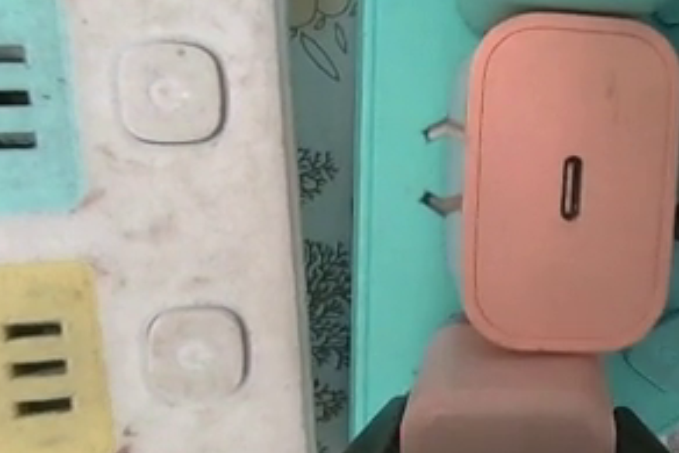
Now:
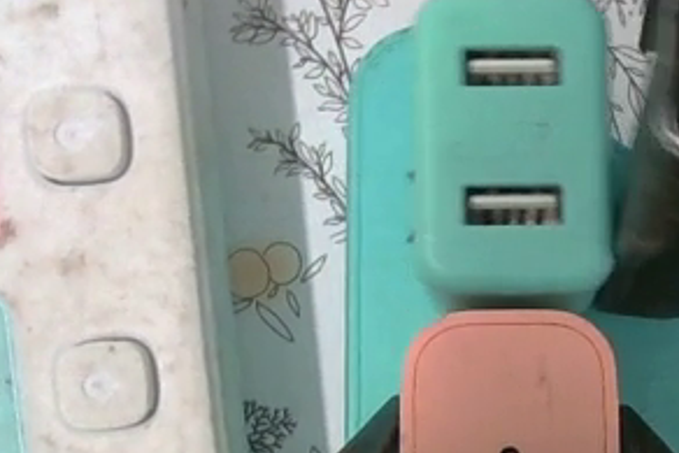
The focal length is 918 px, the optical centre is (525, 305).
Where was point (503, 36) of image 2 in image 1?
out of view
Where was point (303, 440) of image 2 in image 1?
[345, 187]
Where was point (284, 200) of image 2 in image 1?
out of view
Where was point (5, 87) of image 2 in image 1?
out of view
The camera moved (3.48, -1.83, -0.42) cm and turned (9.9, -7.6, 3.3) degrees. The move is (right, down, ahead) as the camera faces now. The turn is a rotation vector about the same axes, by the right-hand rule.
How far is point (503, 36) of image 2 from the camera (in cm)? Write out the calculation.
Match in image 1: out of view, so can't triangulate
Depth by eye ~ 11.5 cm
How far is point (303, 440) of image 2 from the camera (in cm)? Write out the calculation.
Match in image 1: (345, 187)
Lens distortion: small
Corrected for the turn = (345, 187) rotated by (-9.9, 7.6, -3.3) degrees = (468, 354)
Parallax in x = 468 - 303 = 165 px
Pixels from centre = 468 - 525 = -57 px
Depth = (focal length * move right - pixels from centre * move ahead) / parallax = (918 * 3.48 - (-57) * (-0.42)) / 165 = (3194.64 - 23.94) / 165 = 3170.7 / 165 = 19.2 cm
